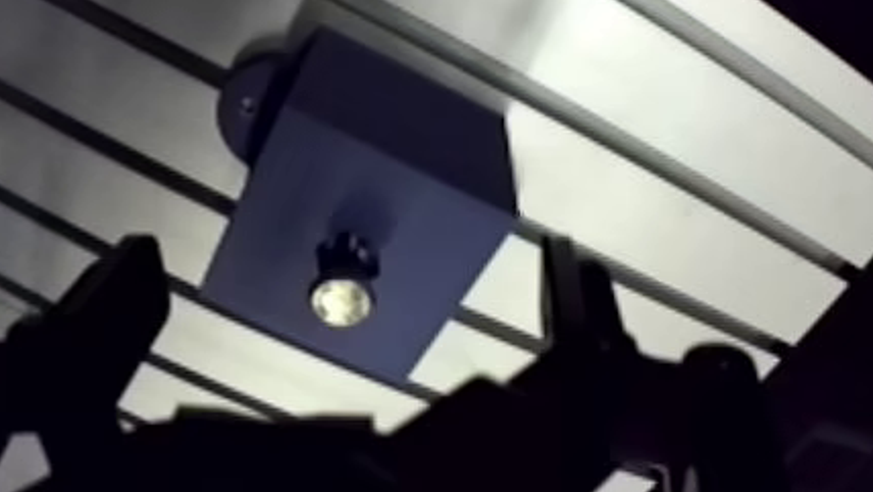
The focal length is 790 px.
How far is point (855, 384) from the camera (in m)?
1.705
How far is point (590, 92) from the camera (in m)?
0.281
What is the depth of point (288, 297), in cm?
23.4
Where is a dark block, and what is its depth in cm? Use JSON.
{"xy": [384, 158], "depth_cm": 21.4}
